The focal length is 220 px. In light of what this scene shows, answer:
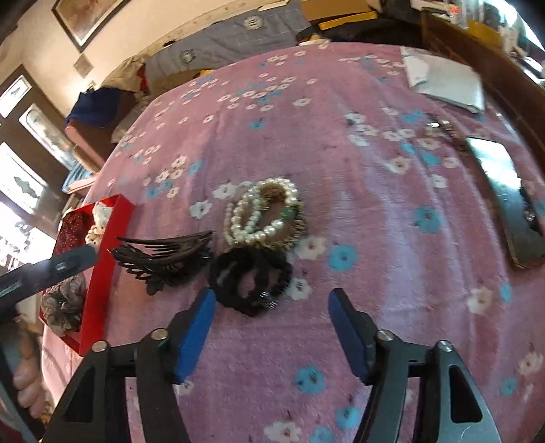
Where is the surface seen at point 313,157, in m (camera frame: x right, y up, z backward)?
(0.043, 0.068, -0.225)

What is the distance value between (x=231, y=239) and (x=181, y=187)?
5.00 inches

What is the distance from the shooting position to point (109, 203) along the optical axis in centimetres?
27.5

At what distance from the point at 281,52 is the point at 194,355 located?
1.962 feet

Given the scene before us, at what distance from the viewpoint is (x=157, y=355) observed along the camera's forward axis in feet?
0.191

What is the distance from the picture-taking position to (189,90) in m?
0.480

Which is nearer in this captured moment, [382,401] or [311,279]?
[382,401]

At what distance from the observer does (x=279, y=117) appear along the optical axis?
0.923ft

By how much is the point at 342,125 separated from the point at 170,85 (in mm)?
1682

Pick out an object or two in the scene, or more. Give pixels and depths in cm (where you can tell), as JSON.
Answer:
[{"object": "pearl bracelets", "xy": [264, 213]}, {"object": "hair comb", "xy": [160, 255], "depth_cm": 18.5}, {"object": "black scrunchie", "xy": [250, 278], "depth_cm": 17.8}, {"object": "folded white paper", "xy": [444, 81]}, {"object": "dark mirror", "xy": [508, 197]}, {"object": "red tray", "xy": [103, 273], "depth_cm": 21.8}]

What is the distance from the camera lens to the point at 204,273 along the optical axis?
0.194m

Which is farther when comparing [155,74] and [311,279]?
[155,74]

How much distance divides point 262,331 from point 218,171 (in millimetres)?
190

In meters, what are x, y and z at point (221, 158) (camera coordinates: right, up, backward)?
(-0.065, 0.082, -0.272)

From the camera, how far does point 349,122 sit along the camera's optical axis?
237 millimetres

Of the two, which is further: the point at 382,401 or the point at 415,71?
the point at 415,71

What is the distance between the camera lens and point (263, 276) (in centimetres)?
16.3

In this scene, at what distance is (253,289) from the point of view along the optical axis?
0.161 metres
